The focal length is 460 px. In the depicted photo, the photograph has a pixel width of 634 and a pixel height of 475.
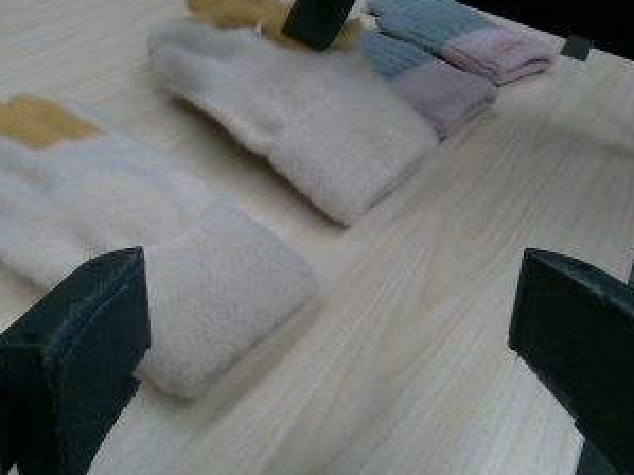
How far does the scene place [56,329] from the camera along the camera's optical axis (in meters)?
0.064

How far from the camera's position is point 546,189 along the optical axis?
262 mm

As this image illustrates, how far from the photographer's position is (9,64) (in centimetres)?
28.2

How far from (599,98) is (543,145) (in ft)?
0.323

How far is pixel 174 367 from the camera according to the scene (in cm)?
13.9

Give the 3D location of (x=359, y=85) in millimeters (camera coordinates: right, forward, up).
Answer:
(21, 233, 76)

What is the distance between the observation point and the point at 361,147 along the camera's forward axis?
0.224 m

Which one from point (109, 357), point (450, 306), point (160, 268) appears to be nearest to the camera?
point (109, 357)

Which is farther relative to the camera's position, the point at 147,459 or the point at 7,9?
the point at 7,9

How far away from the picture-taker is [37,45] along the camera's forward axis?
0.303 m

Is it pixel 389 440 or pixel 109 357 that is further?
pixel 389 440

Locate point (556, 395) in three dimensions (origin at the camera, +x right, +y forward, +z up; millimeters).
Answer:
(44, 86, -29)

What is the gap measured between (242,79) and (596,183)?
208 millimetres

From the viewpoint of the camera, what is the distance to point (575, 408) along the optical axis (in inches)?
3.19

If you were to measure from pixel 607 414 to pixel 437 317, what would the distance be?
0.382 ft

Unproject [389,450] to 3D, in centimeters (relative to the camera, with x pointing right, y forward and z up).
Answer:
(2.3, 15.0, -7.0)

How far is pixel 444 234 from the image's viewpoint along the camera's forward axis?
226mm

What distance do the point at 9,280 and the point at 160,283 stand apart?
6.9 cm

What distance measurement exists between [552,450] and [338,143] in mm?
150

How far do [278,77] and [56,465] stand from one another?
0.197 m

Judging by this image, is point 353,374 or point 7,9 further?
point 7,9

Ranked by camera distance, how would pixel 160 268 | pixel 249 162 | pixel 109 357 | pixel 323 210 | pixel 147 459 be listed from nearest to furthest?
pixel 109 357, pixel 147 459, pixel 160 268, pixel 323 210, pixel 249 162

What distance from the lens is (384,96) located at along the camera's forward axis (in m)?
0.238
